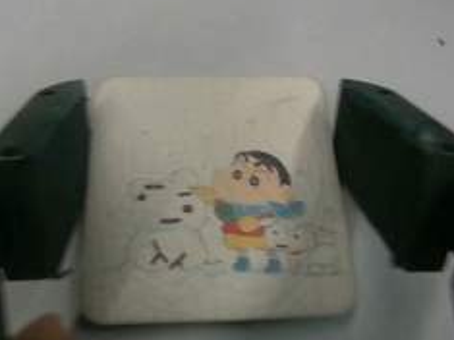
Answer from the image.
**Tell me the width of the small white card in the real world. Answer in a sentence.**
That'd be about 0.055 metres.

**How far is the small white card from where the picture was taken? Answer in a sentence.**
The small white card sits about 0.090 metres away.

